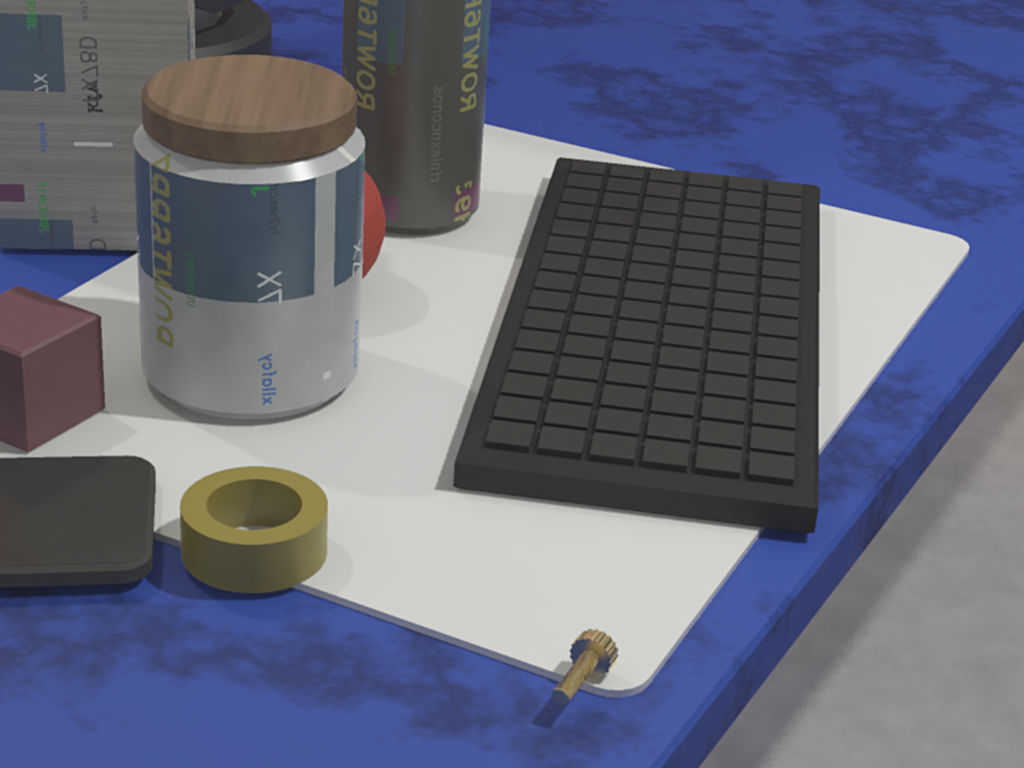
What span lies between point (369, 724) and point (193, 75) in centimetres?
26.7

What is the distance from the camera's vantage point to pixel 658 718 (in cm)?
59.1

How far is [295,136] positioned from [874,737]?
130.1 cm

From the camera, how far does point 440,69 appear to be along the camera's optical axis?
848 mm

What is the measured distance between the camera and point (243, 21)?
1047 millimetres

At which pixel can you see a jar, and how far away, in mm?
[249, 234], 688 mm

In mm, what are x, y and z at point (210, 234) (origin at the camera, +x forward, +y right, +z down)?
(689, -108, -54)

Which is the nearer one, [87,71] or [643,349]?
[643,349]

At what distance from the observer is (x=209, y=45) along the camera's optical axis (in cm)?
100.9

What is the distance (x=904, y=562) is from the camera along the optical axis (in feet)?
6.911

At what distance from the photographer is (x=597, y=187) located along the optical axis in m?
0.910

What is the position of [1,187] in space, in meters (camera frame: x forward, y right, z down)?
(0.837, -0.222, -0.085)

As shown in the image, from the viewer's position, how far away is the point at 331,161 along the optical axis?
695 millimetres

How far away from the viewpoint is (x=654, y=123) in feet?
3.433

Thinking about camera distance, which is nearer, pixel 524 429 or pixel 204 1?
pixel 524 429

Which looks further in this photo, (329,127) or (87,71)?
(87,71)

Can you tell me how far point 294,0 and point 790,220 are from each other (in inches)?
17.31

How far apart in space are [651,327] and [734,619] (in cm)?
17.6

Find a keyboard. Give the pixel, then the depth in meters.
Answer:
(659, 350), 0.771 meters
